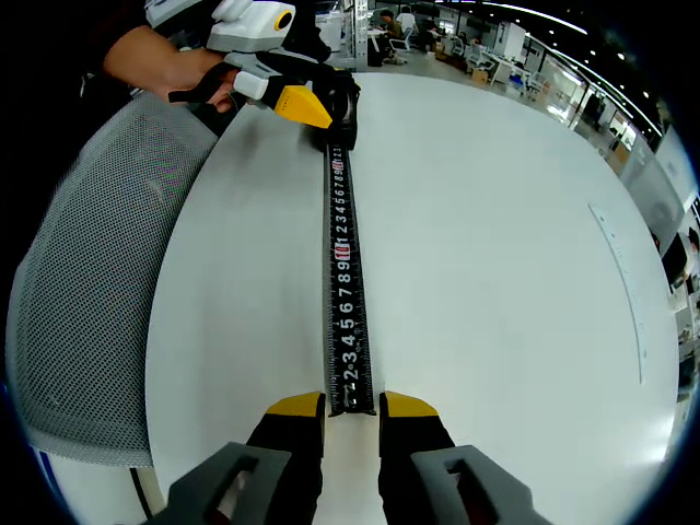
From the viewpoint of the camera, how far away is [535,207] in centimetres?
18.4

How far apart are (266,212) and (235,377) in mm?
137

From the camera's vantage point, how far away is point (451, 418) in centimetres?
11.8

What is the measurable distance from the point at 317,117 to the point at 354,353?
0.522ft

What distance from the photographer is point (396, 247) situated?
168 millimetres

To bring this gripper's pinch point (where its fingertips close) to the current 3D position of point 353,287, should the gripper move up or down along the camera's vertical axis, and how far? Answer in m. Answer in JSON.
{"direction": "up", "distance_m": 0.056}

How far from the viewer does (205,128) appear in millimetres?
260

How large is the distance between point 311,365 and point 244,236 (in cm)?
11.9

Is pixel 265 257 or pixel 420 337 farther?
pixel 265 257

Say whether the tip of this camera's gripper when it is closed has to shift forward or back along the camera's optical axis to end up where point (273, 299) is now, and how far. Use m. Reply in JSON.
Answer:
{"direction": "forward", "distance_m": 0.030}

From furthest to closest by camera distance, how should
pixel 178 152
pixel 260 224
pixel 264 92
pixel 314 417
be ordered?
pixel 178 152 > pixel 260 224 > pixel 264 92 > pixel 314 417

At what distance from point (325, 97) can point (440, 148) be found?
0.450 ft

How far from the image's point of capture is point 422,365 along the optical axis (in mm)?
134

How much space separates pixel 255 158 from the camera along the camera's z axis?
0.745 feet

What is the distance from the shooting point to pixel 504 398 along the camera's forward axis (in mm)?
119

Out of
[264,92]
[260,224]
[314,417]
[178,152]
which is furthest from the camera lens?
[178,152]

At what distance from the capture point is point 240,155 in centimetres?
23.3

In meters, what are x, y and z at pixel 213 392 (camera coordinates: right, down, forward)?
(-0.098, 0.081, 0.128)

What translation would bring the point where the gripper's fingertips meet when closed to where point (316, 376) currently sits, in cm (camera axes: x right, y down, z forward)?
(-2.6, 0.0, 0.8)

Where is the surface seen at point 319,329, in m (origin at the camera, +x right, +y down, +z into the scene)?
(-0.021, 0.033, 0.146)

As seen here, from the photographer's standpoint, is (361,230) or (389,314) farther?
(361,230)

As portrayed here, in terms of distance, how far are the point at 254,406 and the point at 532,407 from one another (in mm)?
198

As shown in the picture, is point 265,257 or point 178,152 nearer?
point 265,257

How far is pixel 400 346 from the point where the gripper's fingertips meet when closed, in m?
0.035

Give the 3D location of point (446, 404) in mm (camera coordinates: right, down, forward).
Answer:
(60, 80, 122)

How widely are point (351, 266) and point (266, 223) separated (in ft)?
0.293

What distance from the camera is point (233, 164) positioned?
0.227 metres
